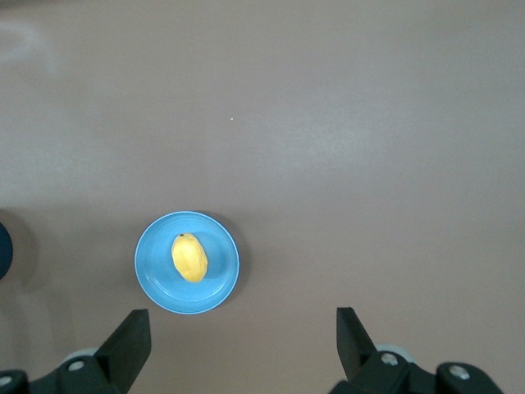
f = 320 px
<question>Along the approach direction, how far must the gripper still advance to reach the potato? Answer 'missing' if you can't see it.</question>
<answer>About 14.8 inches</answer>
